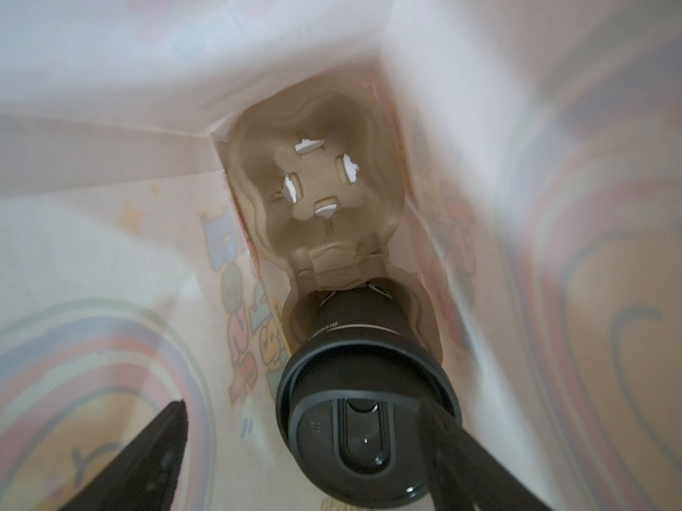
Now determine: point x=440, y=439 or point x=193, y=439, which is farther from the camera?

The more distant is point x=193, y=439.

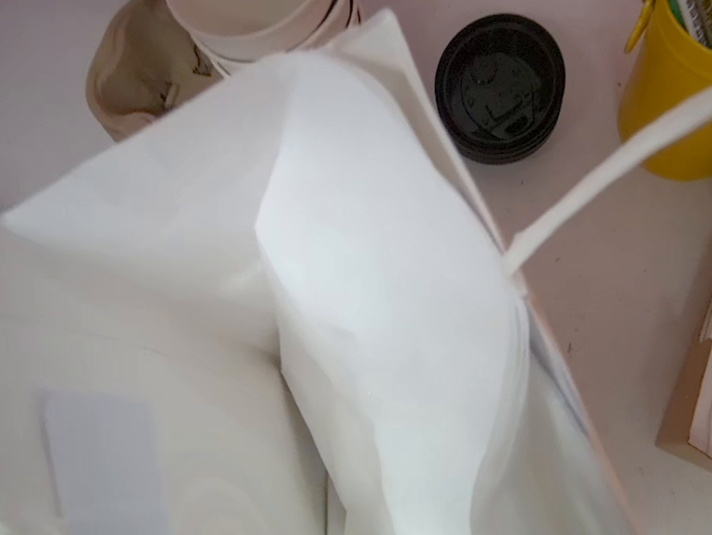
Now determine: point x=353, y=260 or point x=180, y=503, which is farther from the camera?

The more distant is point x=180, y=503.

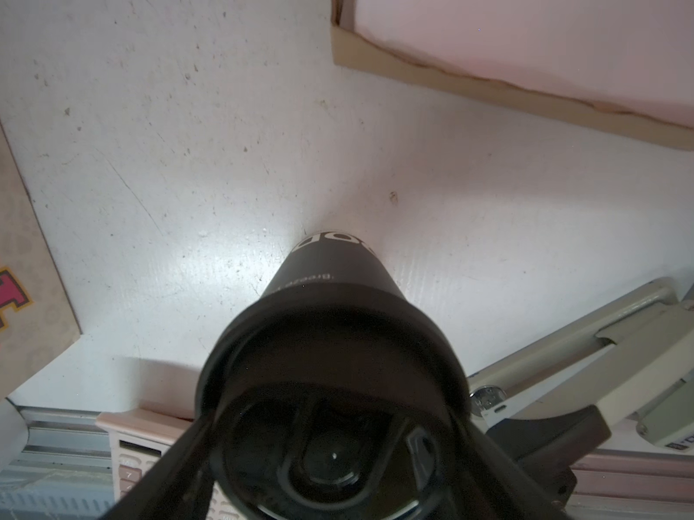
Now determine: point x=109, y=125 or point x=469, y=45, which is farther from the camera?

The more distant is point x=109, y=125.

